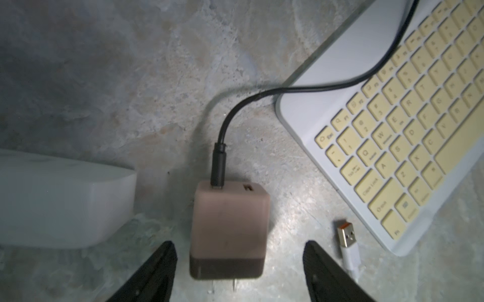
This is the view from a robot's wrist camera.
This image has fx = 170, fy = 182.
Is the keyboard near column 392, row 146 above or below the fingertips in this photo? above
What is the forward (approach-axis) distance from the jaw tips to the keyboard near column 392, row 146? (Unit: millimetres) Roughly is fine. 54
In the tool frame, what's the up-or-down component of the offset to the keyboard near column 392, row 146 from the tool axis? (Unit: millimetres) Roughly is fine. up by 35
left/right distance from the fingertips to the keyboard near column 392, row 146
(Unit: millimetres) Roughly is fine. right by 116
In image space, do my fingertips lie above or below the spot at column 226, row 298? above
